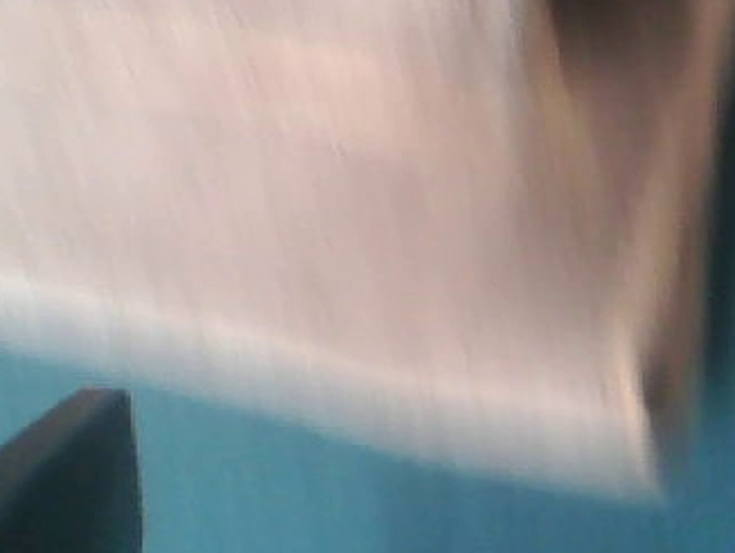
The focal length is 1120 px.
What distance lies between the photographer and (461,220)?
187 mm

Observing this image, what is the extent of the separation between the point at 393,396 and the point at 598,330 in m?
0.043

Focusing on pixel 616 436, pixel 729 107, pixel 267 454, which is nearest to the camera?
pixel 729 107

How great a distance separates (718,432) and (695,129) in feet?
0.163

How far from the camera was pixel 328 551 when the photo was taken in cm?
22.8

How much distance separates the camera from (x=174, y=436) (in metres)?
0.236

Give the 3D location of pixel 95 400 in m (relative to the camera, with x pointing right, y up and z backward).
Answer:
(-0.026, -0.012, -0.116)

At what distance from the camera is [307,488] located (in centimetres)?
22.4

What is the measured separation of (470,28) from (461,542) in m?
0.095

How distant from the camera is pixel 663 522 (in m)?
0.189

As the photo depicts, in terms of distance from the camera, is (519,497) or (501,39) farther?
(519,497)

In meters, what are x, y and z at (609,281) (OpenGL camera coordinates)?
(0.039, -0.001, -0.178)

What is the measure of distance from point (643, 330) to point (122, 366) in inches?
4.32

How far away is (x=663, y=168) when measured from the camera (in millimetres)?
166

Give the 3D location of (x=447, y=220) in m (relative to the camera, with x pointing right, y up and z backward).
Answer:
(0.013, 0.009, -0.188)

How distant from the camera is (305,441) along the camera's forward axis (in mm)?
220

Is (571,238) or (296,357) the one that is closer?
(571,238)

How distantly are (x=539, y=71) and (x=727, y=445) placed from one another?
0.218ft

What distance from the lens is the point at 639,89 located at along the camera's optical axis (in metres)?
0.163

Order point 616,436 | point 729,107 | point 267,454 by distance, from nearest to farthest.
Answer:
point 729,107 → point 616,436 → point 267,454

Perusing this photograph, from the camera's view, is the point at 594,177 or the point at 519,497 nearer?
the point at 594,177

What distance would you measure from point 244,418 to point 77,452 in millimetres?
119

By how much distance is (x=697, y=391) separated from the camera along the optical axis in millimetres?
177
